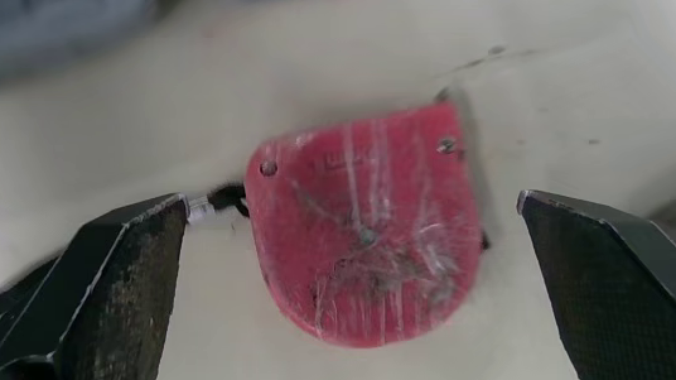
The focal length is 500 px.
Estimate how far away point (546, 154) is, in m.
0.145
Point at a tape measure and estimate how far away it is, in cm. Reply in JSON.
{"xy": [370, 224], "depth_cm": 11.5}
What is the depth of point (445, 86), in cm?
14.7
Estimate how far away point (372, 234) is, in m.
0.115
